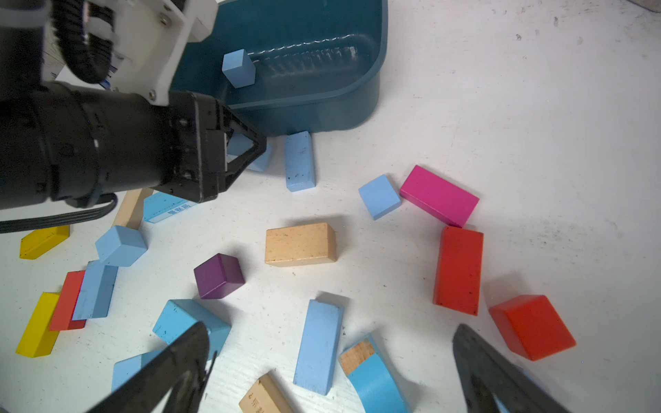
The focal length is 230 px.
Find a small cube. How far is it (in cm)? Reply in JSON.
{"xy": [379, 196], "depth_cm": 21.9}
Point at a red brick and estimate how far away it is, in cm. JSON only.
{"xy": [67, 300], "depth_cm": 26.4}
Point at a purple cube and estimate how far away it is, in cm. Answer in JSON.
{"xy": [218, 275], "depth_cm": 21.4}
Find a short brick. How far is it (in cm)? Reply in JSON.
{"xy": [299, 160], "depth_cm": 25.3}
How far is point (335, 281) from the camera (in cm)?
21.8
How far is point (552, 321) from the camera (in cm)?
15.0
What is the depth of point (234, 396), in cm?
20.6
